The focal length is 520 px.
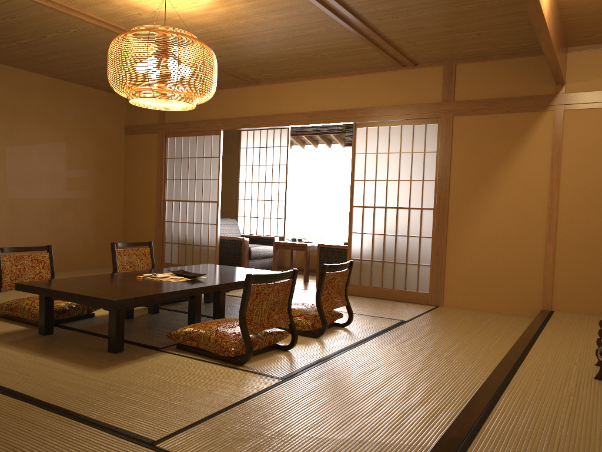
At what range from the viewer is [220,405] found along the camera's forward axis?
7.98ft

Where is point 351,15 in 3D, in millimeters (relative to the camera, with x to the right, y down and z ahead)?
(401, -1743, 4108)

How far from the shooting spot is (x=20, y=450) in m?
1.92

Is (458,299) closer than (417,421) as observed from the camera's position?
No

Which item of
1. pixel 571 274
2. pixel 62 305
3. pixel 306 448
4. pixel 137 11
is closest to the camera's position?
pixel 306 448

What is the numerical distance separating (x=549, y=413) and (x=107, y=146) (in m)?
6.78

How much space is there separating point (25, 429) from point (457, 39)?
14.3 ft

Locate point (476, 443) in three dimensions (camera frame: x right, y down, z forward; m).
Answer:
(0.65, 0.76, 1.92)

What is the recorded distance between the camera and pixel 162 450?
196 cm

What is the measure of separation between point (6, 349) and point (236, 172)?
19.4 ft

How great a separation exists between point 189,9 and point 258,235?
416cm

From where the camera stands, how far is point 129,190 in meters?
7.69

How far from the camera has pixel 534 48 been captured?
4797 millimetres

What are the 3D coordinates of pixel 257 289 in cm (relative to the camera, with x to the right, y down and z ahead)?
(-26, 31, 309)

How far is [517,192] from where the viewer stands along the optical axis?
16.3ft

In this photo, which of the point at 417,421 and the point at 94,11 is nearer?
the point at 417,421

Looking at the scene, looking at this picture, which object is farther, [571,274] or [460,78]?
[460,78]

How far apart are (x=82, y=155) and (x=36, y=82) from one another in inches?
42.2

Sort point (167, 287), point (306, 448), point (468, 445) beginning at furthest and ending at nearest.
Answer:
point (167, 287)
point (306, 448)
point (468, 445)

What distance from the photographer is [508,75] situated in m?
4.99

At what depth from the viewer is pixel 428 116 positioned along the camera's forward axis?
5.39 m

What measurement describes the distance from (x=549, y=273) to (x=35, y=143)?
239 inches

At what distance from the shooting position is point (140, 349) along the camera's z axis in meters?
3.31
